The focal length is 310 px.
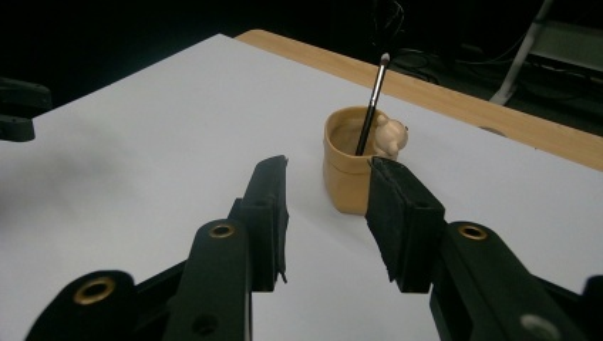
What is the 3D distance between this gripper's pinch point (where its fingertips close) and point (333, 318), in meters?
0.177

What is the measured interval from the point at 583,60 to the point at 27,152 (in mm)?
1803

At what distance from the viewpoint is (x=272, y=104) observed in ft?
1.514

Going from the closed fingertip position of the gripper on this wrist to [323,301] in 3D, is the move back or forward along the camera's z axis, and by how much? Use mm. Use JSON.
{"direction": "forward", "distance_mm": 145}

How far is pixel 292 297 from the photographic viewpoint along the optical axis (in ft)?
0.858

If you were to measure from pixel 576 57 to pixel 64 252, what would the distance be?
69.76 inches

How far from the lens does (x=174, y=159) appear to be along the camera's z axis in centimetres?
39.3

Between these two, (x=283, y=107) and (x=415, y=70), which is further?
(x=415, y=70)

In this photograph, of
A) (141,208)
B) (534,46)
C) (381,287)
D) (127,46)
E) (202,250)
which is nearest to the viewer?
(202,250)

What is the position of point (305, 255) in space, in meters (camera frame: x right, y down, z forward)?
(0.004, 0.079, 0.288)

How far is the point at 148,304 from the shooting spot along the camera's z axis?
0.064m

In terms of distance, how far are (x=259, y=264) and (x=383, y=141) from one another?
0.642 feet

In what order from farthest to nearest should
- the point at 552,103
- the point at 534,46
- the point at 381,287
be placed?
1. the point at 552,103
2. the point at 534,46
3. the point at 381,287

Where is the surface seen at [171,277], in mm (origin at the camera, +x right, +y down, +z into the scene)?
(-29, 24, 68)

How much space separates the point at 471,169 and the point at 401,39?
1.785m

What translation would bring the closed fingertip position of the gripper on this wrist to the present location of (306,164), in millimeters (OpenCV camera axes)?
(-2, -14, 258)

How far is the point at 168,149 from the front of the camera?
16.01 inches

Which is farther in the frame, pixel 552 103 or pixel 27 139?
pixel 552 103

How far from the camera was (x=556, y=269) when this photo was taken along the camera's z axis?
0.262 meters

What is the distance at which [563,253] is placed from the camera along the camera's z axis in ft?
0.890

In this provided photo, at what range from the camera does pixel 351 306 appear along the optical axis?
25.3 centimetres

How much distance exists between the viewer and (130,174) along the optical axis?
1.250 ft

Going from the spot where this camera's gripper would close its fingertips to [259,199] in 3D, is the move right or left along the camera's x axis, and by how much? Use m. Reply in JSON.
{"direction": "left", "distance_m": 0.019}

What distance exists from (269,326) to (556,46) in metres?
1.659

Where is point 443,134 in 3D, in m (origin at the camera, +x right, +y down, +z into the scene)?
(0.180, -0.046, 0.390)

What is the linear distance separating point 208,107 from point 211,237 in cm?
43.2

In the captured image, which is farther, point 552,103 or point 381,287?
point 552,103
